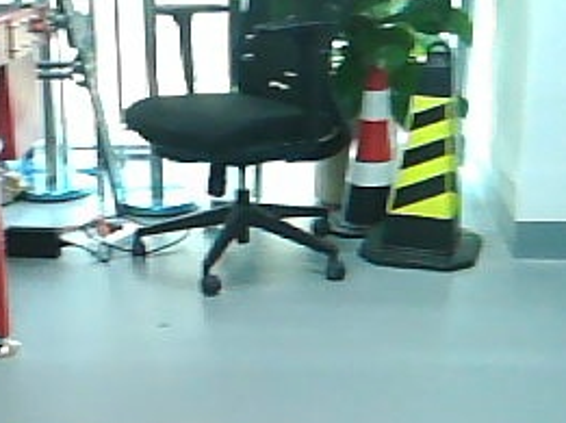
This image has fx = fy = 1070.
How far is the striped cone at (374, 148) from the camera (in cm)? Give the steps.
Actual size ~ 43.9 cm
Edge pixels: (355, 236), (388, 92)
Size in the image = sqrt((388 - 355)**2 + (236 - 92)**2) = 148 px
Depth = focal length * actual size / size in the image = 1070 * 43.9 / 148 = 317.4 cm
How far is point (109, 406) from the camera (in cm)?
228.8
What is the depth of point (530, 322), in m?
2.579
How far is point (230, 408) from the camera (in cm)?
224.6
